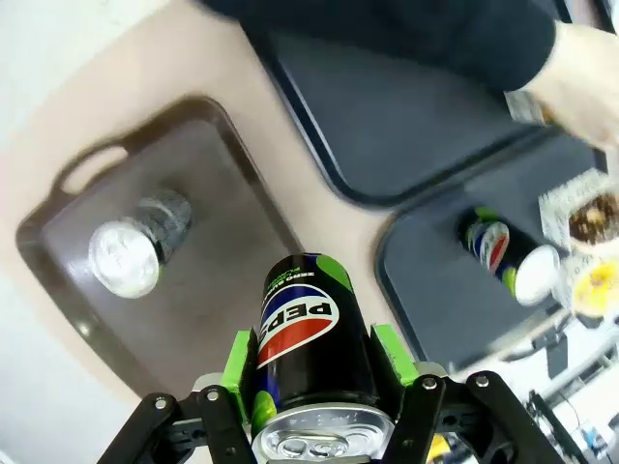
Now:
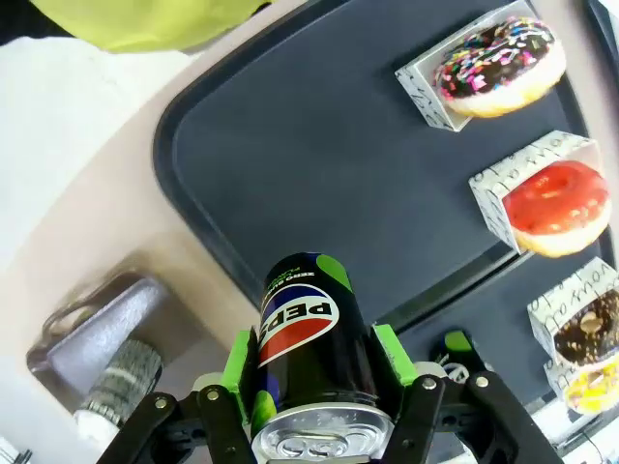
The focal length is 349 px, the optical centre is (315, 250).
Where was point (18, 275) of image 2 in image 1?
[36, 125]
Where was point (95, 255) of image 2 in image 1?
[141, 93]
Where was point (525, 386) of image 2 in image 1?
hidden
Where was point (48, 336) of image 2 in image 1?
[56, 195]
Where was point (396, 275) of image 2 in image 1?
[436, 140]
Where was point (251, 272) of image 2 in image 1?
[309, 116]
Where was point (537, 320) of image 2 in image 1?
[549, 209]
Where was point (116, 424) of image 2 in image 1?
[152, 241]
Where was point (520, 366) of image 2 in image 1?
hidden
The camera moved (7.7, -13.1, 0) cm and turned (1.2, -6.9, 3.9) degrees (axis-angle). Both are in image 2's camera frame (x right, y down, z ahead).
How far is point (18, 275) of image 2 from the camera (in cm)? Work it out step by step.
Match in image 1: (36, 125)
Lens distortion: too large to triangulate
Depth by eye ~ 29.4 cm
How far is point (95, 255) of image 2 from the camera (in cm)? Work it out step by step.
Match in image 1: (141, 93)
Lens distortion: too large to triangulate
Depth by eye ~ 28.8 cm
